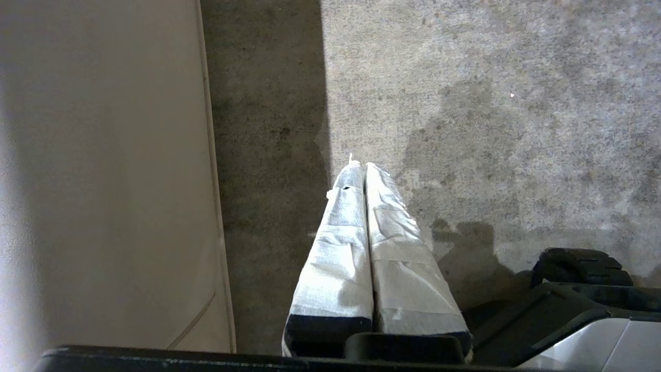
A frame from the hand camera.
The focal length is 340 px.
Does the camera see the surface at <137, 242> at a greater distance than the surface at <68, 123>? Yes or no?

Yes

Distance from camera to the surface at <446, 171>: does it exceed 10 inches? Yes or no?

Yes

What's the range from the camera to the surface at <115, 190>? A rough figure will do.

The depth is 7 inches.

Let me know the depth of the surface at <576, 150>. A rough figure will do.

20 inches.

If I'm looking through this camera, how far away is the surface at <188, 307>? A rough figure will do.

Looks like 11 inches.

